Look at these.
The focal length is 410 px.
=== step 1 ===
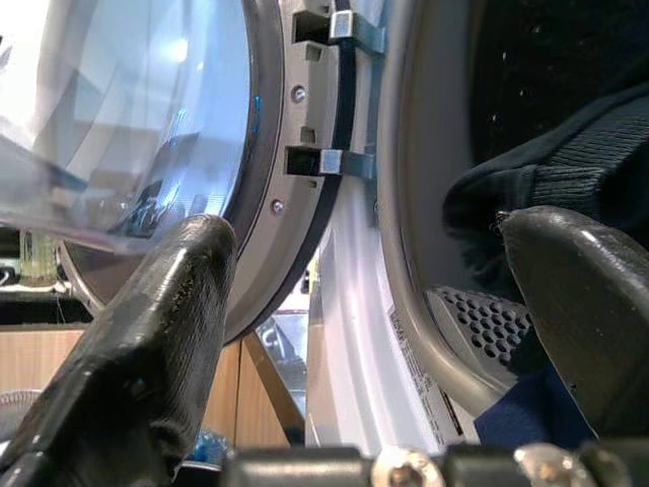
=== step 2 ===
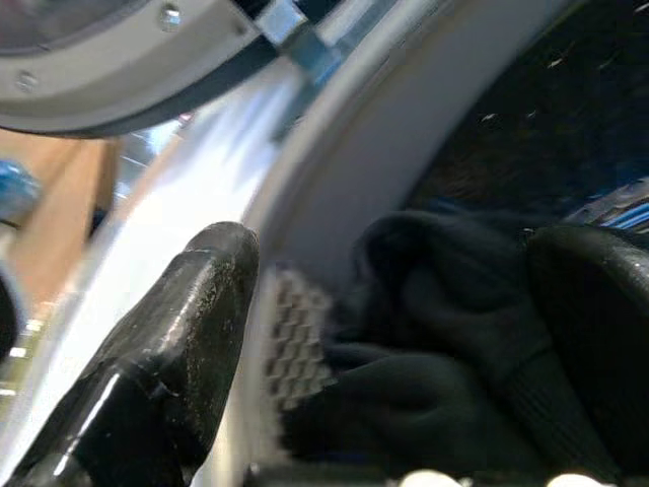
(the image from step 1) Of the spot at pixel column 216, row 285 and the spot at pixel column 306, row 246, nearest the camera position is the spot at pixel column 216, row 285.
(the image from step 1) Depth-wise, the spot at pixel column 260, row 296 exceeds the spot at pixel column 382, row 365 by 2 inches.
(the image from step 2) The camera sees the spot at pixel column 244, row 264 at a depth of 3 inches.
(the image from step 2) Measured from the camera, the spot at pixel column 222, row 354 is 3 inches away.
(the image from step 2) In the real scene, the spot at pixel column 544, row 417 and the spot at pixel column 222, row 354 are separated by 3 inches, point to point.
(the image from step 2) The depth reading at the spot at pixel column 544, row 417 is 3 inches.
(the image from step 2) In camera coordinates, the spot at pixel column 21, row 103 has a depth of 7 inches.
